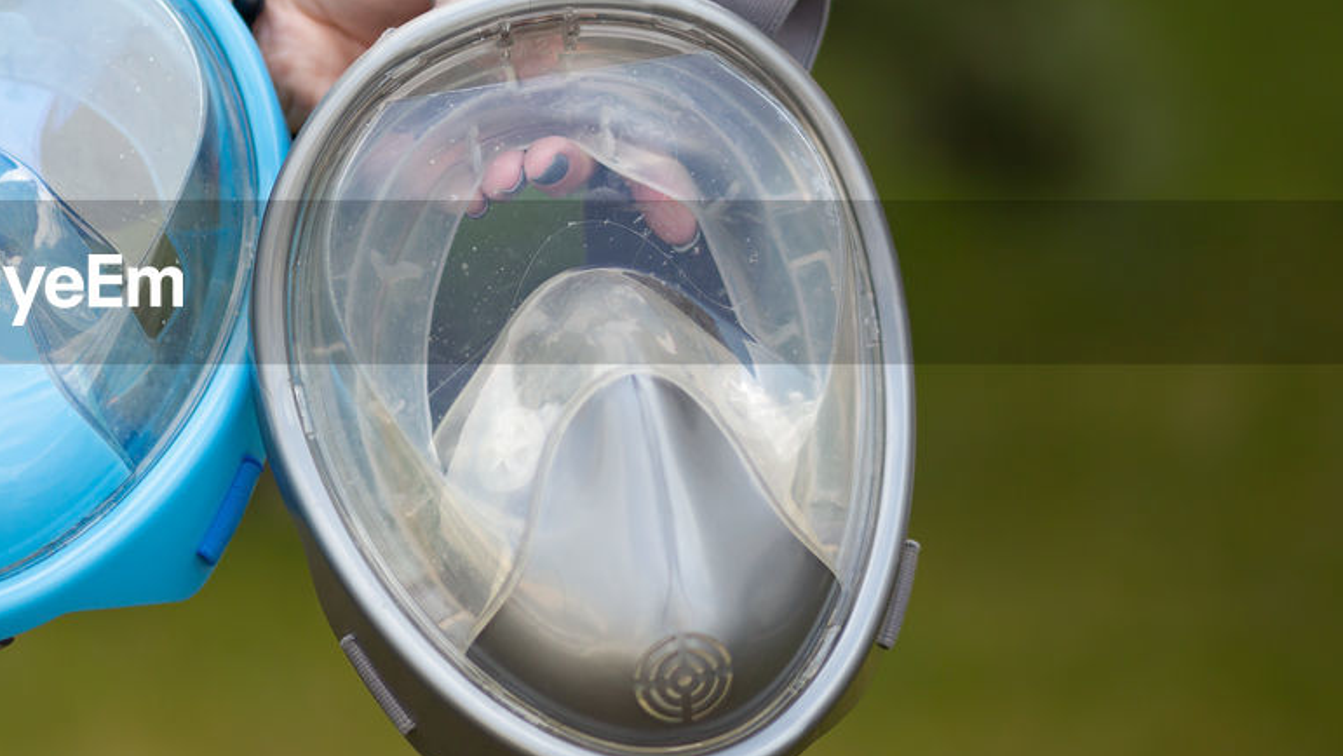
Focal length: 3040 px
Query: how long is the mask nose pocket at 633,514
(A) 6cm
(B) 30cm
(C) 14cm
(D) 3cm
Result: (C)
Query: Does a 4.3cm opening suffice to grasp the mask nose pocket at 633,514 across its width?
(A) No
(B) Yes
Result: (A)
